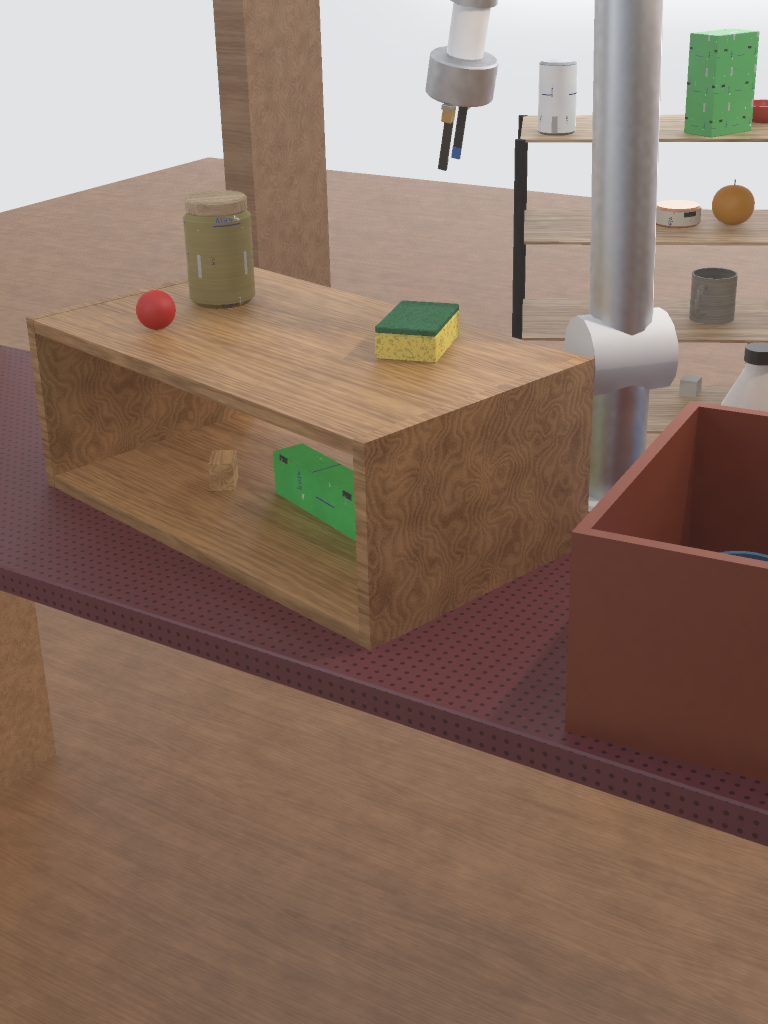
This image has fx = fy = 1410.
* **depth of pixel column 623, row 395 (meters):** 1.34
* **measured depth of the block located at column 223, row 470 (meters):** 1.48
* **the sponge located at column 417, row 331 distance from viewpoint (meters):** 1.30
* **pixel column 534, row 705 depth estimate (meters):** 1.12
* **pixel column 162, row 409 vs pixel column 527, row 504 farther:** pixel column 162, row 409
* **farther one between the jar located at column 219, row 249 and pixel column 217, row 392:** jar located at column 219, row 249
